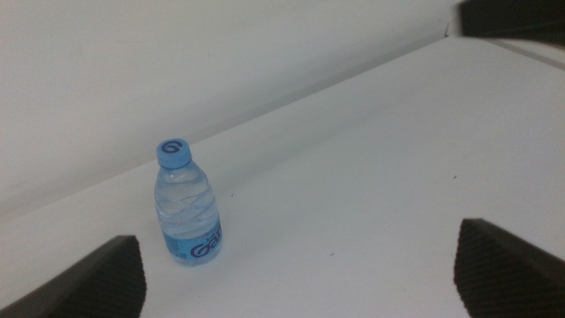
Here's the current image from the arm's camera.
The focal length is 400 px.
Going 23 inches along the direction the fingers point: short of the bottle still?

No

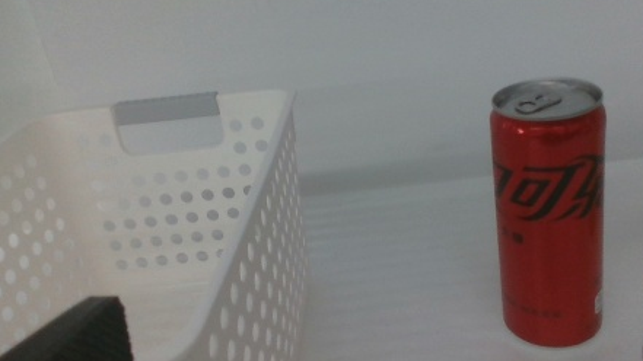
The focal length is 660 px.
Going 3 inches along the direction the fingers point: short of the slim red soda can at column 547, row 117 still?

Yes

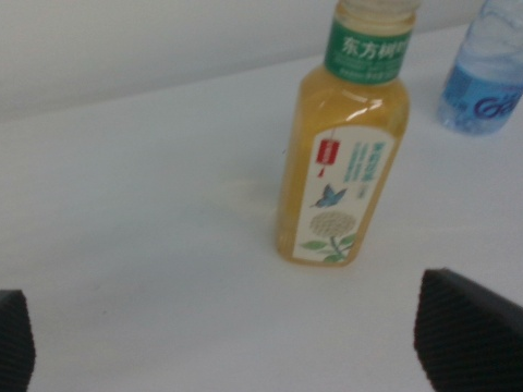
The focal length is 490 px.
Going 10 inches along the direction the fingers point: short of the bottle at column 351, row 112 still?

No

